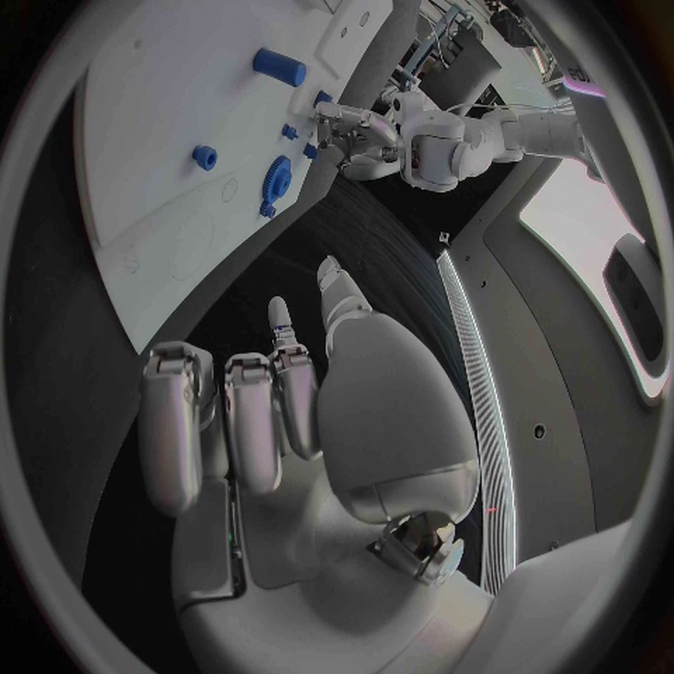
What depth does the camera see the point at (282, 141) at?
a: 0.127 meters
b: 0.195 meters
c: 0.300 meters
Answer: b: 0.195 meters
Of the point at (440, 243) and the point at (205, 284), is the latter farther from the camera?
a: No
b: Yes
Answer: a: No
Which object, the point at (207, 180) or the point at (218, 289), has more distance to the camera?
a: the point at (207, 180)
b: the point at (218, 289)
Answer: b: the point at (218, 289)
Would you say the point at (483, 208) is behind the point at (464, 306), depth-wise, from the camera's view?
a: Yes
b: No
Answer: a: Yes
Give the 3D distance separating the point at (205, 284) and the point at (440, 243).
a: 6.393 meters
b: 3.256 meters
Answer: b: 3.256 meters
